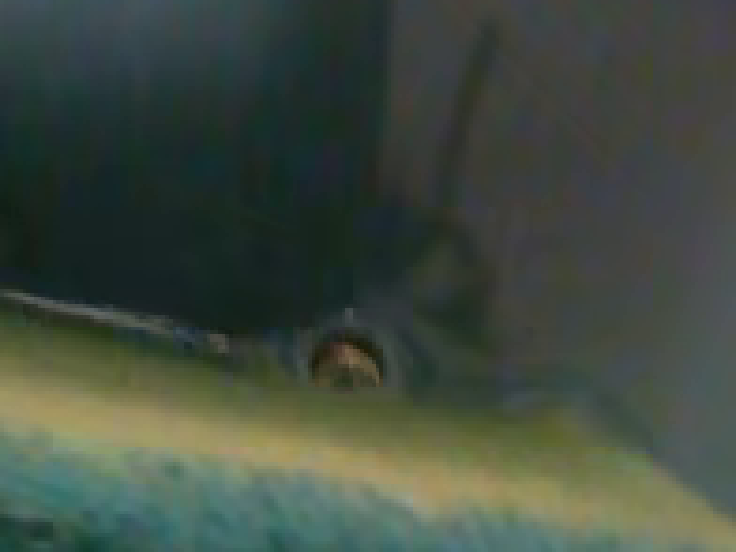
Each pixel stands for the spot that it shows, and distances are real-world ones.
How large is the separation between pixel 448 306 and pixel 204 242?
0.02 m

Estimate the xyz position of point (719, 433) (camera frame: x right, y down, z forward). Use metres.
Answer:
(0.025, 0.012, 0.093)

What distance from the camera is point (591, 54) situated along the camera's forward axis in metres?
0.09

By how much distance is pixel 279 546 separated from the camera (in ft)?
0.20

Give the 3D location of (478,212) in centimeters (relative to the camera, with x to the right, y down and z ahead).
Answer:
(0.7, -0.4, 8.8)

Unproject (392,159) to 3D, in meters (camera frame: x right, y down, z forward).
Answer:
(0.001, -0.008, 0.087)

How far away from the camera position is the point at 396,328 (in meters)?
0.09

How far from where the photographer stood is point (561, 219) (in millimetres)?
89

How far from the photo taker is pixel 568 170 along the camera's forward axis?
89mm

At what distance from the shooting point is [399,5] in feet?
0.28

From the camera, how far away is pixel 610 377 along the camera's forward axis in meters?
0.09

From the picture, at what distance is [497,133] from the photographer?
88 millimetres

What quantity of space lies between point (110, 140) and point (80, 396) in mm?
24

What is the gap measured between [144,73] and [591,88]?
30 millimetres

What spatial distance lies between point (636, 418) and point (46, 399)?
4.6cm

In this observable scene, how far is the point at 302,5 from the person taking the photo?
8.4 centimetres
